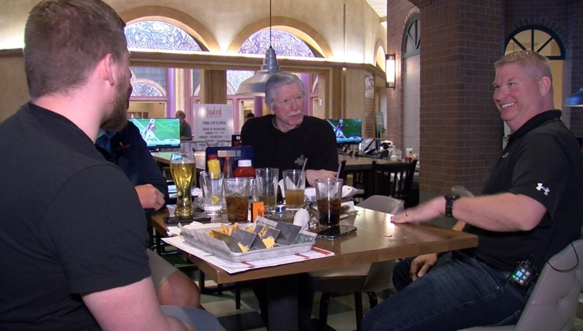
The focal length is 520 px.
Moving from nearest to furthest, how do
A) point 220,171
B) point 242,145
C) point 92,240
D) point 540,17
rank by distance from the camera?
point 92,240, point 220,171, point 242,145, point 540,17

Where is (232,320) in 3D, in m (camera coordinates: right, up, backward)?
(-0.37, -0.97, -3.24)

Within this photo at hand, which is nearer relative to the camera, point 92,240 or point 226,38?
point 92,240

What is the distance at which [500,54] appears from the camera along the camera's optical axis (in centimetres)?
552

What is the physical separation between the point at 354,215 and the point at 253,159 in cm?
89

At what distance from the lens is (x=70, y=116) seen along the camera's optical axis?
41.1 inches

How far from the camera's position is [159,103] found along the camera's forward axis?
16.9 m

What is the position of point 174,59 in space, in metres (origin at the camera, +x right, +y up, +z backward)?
(-2.43, 2.20, -10.80)

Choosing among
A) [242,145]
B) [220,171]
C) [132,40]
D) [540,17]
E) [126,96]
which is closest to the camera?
[126,96]

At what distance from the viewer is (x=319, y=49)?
12609 millimetres

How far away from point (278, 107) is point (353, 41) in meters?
10.5

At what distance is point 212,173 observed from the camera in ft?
7.18

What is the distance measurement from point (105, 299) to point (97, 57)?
0.47 metres

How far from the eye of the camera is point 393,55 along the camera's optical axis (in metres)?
10.4

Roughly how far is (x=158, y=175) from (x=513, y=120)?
5.19 ft

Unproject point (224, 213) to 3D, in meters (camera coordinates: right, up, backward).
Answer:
(-0.28, -0.20, -2.18)

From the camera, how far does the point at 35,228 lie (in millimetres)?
941

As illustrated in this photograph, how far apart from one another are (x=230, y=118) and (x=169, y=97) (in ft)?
31.2

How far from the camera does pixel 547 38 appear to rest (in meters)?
7.98

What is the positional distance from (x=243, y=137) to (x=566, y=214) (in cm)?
200

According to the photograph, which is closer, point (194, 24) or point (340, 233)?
point (340, 233)

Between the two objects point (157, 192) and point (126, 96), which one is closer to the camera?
point (126, 96)

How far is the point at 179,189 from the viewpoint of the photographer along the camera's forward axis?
82.9 inches
